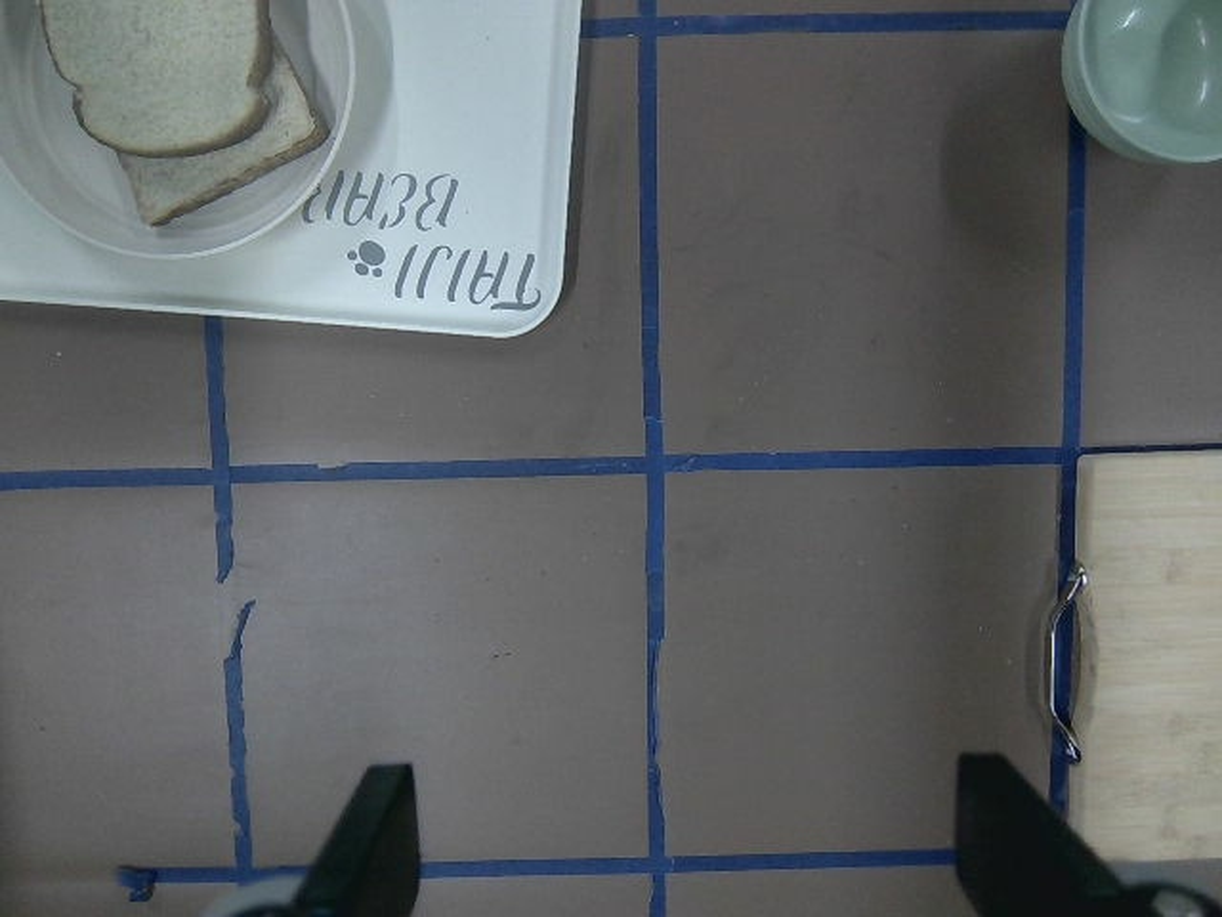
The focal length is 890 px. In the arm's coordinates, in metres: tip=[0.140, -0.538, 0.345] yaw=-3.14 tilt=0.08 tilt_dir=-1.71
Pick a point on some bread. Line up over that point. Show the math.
Bread: pixel (167, 75)
Where the gripper would land: (632, 540)
Error right in the picture ≈ -0.228 m
Error up in the picture ≈ 0.243 m
Picture right, in the arm's axes = (cos(yaw), sin(yaw)) = (cos(-3.14), sin(-3.14)) = (-1.000, -0.002)
Picture up, in the arm's axes = (-sin(yaw), cos(yaw)) = (0.002, -1.000)
Move = error right × picture right + error up × picture up = -0.228 × (-1.000, -0.002) + 0.243 × (0.002, -1.000) = (0.228, -0.243) m
New position = tip + move = (0.140, -0.538) + (0.228, -0.243) = (0.368, -0.781) m
Length of the move = √(0.228² + (-0.243)²) = 0.333 m
Lined up before moving (within 0.02 m)? 0.333 ≥ 0.02, so no
